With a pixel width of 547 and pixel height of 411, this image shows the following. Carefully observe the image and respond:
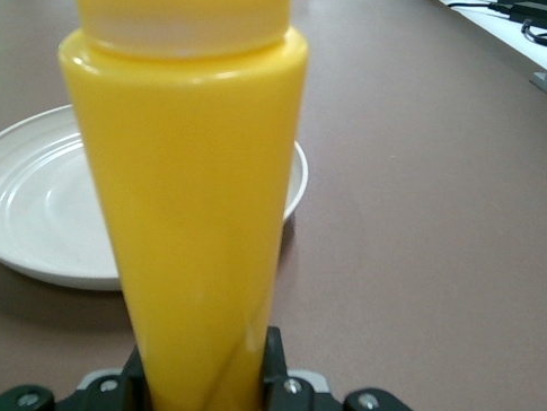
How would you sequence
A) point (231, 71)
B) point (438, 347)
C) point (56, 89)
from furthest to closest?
point (56, 89)
point (438, 347)
point (231, 71)

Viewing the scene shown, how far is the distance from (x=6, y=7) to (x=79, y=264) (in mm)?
639

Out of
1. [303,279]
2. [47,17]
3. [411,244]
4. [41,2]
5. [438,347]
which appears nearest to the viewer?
[438,347]

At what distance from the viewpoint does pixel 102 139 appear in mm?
75

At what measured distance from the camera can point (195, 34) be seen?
0.222 feet

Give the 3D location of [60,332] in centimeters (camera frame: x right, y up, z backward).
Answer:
(-9.1, -5.4, -18.1)

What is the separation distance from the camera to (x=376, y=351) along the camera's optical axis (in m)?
0.19

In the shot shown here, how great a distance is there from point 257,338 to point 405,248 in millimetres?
153

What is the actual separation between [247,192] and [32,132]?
0.841ft

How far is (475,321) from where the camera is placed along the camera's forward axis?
210 millimetres

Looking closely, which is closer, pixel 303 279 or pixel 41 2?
pixel 303 279

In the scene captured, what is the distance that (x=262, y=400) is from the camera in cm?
13.7

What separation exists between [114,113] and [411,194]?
25.2 centimetres

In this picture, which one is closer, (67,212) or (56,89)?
(67,212)

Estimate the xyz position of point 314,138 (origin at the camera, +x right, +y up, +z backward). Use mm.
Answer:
(32, 54, -351)

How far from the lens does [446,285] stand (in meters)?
0.23

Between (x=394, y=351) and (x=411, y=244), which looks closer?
(x=394, y=351)

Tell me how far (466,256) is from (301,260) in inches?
3.62

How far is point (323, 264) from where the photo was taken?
0.758 ft

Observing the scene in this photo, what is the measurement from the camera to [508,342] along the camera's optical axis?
0.660 feet

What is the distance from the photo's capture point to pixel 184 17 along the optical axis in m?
0.07

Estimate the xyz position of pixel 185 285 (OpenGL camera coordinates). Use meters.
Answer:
(-0.019, -0.017, -0.093)

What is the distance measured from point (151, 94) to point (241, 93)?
0.048 feet
